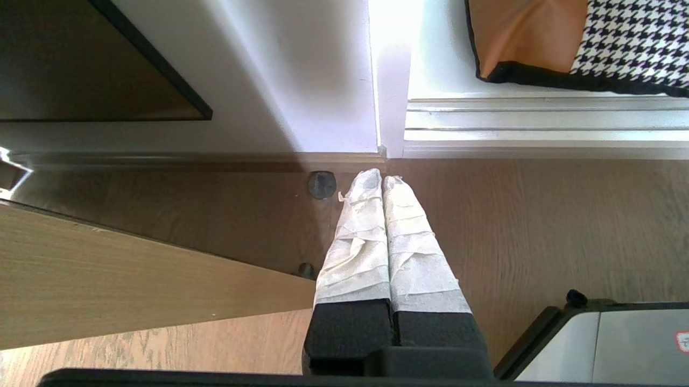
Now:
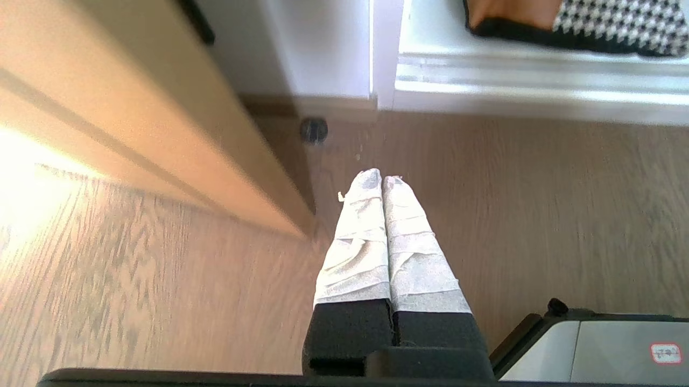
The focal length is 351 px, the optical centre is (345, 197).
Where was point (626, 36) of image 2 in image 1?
[653, 75]
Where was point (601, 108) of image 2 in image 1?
[628, 148]
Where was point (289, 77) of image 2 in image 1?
[289, 135]
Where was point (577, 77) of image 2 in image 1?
[600, 119]
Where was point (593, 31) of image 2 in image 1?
[616, 72]
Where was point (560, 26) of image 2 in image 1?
[578, 68]
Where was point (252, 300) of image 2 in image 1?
[267, 369]
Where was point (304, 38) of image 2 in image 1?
[306, 108]
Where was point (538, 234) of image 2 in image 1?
[566, 287]
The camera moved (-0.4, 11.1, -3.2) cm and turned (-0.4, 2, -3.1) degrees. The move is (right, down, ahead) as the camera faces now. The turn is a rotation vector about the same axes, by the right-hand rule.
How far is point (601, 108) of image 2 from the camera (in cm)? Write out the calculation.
In image 1: (628, 148)
Lens distortion: small
Without the rotation = (628, 148) rotated by (0.4, -2, 3.1) degrees = (611, 162)
Disparity in y = 162 − 108 = 54 px
Pixels from centre = 162 − 197 = -35 px
Depth = (focal length × move down − pixels from centre × move ahead) ÷ disparity = (351 × 11.1 − (-35) × (-3.2)) ÷ 54 = (3896.1 − 112) ÷ 54 = 3784.1 ÷ 54 = 70.1 cm
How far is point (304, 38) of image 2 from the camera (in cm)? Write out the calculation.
In image 1: (306, 108)
Lens distortion: small
Without the rotation = (306, 108) rotated by (0.4, -2, 3.1) degrees = (298, 103)
Disparity in y = 103 − 38 = 65 px
Pixels from centre = 103 − 197 = -94 px
Depth = (focal length × move down − pixels from centre × move ahead) ÷ disparity = (351 × 11.1 − (-94) × (-3.2)) ÷ 65 = (3896.1 − 300.8) ÷ 65 = 3595.3 ÷ 65 = 55.3 cm
